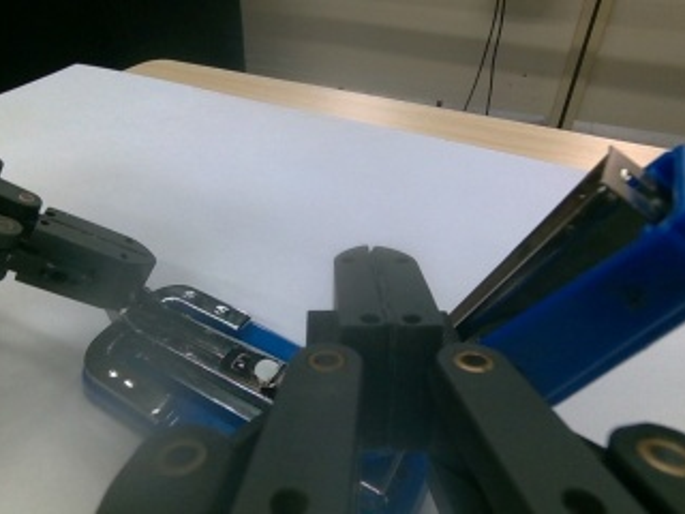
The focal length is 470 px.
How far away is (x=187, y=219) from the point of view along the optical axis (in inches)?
10.31

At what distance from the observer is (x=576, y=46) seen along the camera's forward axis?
120.1 cm

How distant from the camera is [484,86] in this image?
1.328 metres

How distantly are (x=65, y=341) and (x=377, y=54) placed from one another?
1.372m

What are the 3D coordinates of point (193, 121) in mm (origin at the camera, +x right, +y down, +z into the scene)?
(-117, -107, 362)

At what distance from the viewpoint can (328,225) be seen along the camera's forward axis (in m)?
0.255

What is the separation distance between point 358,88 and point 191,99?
46.04 inches

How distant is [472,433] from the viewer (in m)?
0.056

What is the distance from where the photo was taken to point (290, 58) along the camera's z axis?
1505 mm

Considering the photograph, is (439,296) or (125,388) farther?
(439,296)

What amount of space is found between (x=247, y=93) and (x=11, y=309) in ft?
1.025

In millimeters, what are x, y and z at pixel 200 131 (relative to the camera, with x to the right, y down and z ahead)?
(-107, -94, 346)

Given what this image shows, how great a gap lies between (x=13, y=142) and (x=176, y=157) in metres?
0.138

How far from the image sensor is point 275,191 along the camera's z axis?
28.2 centimetres

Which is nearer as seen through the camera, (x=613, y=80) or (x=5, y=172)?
(x=5, y=172)

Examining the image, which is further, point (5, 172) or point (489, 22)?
point (489, 22)

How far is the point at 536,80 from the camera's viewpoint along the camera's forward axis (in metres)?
1.289

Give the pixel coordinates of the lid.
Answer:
[613, 266]
